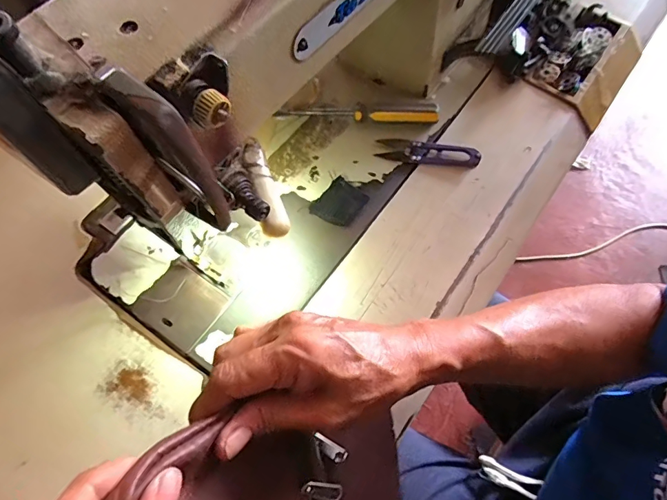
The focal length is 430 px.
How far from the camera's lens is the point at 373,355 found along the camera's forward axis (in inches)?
9.56

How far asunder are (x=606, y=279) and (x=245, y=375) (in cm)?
123.0

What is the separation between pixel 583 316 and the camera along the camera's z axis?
0.977 ft

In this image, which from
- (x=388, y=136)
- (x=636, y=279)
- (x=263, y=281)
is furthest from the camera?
(x=636, y=279)

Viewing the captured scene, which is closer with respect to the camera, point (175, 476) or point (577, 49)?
point (175, 476)

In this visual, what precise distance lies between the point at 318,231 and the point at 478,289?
15.4cm

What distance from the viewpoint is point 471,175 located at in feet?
1.35

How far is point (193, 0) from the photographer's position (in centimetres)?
20.4

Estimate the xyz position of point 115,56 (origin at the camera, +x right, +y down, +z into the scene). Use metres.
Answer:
(-0.091, -0.082, 0.193)

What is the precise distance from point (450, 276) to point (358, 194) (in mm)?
114

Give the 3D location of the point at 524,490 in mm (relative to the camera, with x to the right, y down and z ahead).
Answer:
(196, 247, 429)

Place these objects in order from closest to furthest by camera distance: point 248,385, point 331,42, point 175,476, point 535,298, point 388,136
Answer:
point 175,476 < point 248,385 < point 331,42 < point 535,298 < point 388,136

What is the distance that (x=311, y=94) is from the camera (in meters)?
0.46

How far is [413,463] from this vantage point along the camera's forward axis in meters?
0.45

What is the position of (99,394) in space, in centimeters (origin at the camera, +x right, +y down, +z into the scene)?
(-17.8, 11.1, 35.3)

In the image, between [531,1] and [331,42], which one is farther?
[531,1]

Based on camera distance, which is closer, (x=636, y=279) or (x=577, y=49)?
(x=577, y=49)

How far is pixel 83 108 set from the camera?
0.600 feet

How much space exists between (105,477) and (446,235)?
0.996 feet

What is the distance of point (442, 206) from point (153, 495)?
1.033 feet

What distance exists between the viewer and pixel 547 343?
288 mm

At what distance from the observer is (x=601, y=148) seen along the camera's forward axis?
1.31 metres

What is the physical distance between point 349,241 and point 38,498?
0.969 feet
